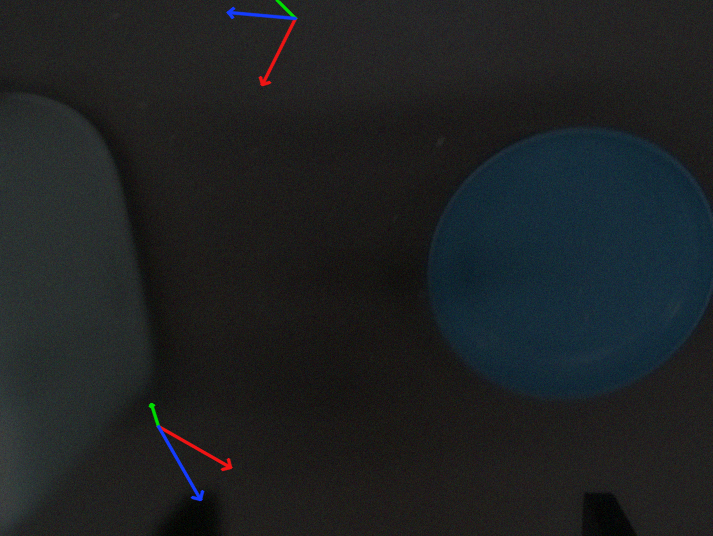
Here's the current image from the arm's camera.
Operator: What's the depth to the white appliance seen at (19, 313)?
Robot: 31cm
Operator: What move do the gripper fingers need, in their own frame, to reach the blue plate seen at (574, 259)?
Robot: 10cm right, 5cm up, 28cm forward
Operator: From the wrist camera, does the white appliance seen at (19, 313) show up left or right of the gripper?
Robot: left
